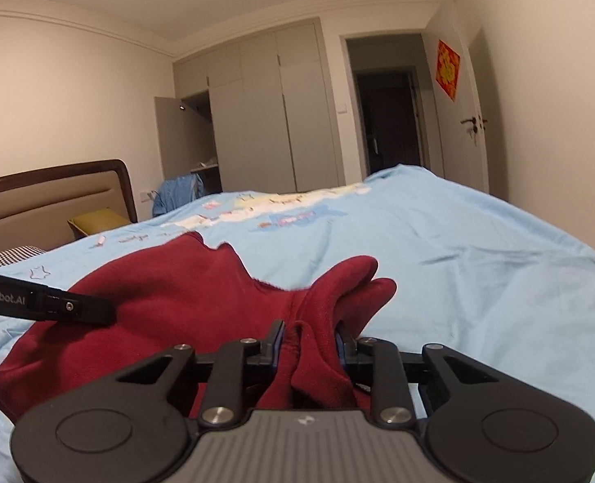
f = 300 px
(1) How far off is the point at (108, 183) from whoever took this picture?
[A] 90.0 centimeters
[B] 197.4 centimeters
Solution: [B]
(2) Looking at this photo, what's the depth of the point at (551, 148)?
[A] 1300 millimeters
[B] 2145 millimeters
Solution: [A]
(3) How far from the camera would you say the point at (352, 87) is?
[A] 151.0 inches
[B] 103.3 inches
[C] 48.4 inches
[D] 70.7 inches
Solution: [B]
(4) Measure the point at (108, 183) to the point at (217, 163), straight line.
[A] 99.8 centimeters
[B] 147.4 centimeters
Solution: [B]
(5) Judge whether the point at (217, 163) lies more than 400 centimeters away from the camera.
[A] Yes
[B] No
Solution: [B]
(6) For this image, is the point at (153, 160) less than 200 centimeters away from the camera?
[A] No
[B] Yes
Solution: [A]
